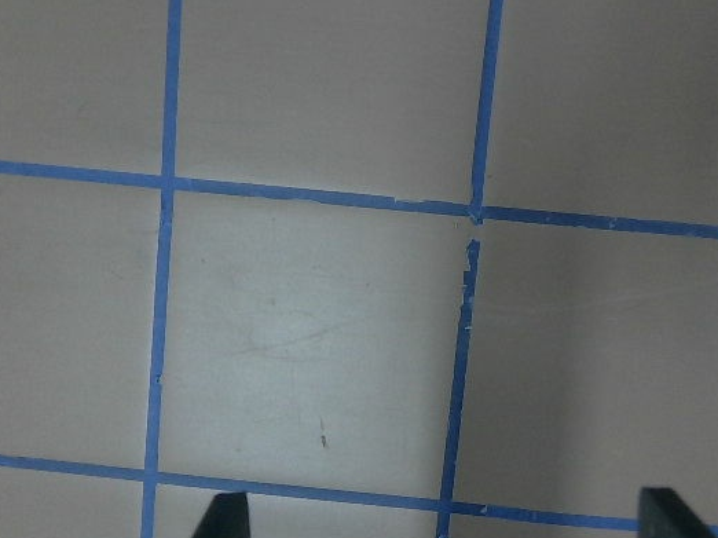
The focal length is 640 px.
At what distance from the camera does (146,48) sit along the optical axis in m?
0.49

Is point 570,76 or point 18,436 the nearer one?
point 570,76

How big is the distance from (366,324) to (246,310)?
94 mm

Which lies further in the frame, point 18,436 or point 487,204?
point 18,436

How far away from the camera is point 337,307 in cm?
49.8

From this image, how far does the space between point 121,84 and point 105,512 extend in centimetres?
34.2

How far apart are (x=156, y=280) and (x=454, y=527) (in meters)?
0.31

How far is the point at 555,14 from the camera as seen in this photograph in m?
0.46

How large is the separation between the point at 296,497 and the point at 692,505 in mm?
316

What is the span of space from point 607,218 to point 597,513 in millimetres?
235

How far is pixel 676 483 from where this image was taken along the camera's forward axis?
1.609ft

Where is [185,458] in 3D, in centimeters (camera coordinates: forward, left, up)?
(52.0, 14.0, -15.3)

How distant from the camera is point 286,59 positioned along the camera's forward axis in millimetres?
483

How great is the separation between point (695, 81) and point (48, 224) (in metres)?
0.50

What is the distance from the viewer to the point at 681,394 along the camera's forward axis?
0.48 m

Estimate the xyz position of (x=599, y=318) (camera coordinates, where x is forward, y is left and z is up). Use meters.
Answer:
(0.483, -0.185, -0.038)

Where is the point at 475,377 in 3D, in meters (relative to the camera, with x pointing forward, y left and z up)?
(0.495, -0.091, -0.085)

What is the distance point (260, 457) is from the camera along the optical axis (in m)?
0.52

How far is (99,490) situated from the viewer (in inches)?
20.81

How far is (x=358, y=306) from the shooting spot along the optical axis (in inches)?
19.55
